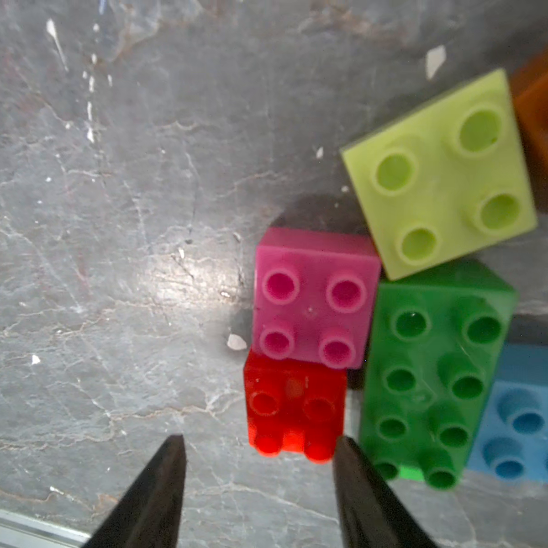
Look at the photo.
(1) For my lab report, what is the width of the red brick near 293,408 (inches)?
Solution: About 1.2 inches
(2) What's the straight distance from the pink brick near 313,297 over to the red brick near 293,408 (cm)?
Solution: About 3.6 centimeters
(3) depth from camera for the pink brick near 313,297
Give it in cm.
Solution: About 8.1 centimeters
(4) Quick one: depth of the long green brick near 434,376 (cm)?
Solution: About 8.2 centimeters
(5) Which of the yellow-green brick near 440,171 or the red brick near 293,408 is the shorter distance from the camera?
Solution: The yellow-green brick
